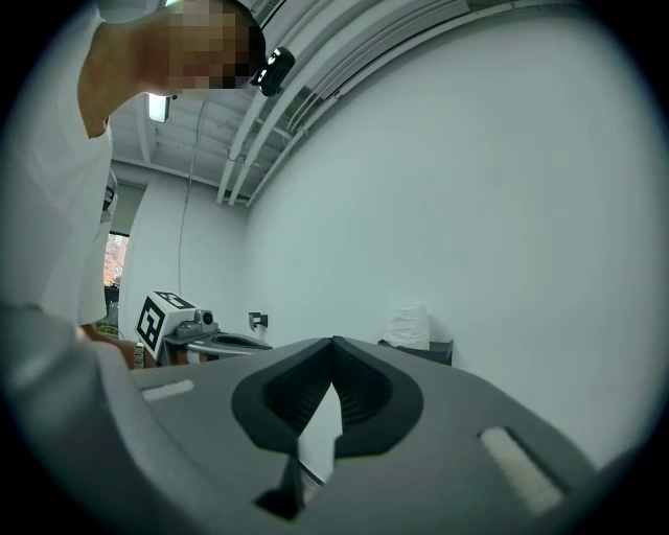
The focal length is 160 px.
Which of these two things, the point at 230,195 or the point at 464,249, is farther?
the point at 230,195

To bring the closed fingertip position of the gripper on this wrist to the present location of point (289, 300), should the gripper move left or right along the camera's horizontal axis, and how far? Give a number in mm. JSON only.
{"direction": "left", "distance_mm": 270}

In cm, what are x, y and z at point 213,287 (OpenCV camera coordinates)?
(-156.1, 30.3, 172.0)

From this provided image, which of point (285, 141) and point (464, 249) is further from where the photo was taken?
point (285, 141)

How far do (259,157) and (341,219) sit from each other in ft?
5.967

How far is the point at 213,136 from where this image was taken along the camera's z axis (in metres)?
1.218

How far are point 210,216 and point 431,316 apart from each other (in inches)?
102.28

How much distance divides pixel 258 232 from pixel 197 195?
1307mm

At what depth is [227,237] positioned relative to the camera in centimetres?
194.5

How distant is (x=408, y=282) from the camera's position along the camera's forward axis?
0.434 m

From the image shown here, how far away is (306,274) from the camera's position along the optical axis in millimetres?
808

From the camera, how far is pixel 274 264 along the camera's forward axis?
1.134 m

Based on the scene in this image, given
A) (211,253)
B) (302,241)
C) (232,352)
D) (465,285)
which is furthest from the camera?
(211,253)

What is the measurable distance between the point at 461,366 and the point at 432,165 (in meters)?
0.582

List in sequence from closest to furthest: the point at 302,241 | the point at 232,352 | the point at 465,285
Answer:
the point at 232,352, the point at 465,285, the point at 302,241

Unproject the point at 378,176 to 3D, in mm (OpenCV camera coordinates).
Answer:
(171, -349, 566)

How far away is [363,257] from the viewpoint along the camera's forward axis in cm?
56.7

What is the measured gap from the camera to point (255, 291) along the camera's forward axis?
139.4 centimetres

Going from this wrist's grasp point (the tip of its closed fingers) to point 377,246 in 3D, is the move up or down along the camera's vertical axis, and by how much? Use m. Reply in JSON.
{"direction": "up", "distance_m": 0.116}

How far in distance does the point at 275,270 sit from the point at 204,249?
56.70 inches

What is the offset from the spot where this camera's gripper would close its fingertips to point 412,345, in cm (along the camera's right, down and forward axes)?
(17.8, 12.9, 20.4)

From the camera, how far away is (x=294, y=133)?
1.144 m

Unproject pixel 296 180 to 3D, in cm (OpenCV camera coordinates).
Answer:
(-30.3, -64.8, 111.4)

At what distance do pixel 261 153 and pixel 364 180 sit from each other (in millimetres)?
1772

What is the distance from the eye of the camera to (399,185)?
49.5cm

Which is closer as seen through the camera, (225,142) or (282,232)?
(282,232)

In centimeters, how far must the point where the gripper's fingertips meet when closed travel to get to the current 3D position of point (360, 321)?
46.1
